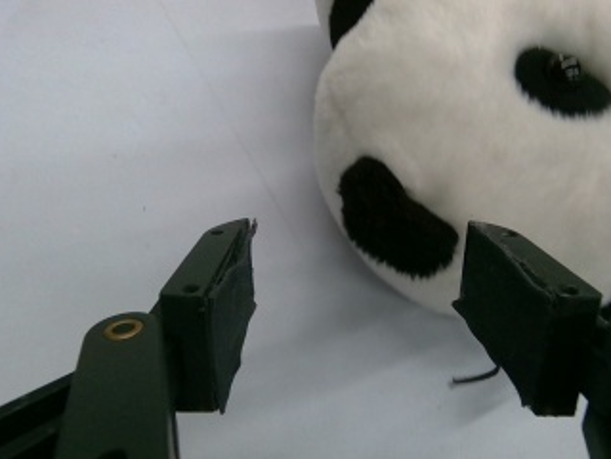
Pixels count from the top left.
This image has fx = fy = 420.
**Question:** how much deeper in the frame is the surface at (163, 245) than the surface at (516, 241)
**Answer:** Close to 7.7 centimetres.

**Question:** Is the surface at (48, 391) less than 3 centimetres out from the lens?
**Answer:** No

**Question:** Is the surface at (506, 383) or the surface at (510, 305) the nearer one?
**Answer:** The closer one is the surface at (510, 305).

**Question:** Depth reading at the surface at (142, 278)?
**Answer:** Its depth is about 15.4 centimetres.

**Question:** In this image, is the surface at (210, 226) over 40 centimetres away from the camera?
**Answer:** No

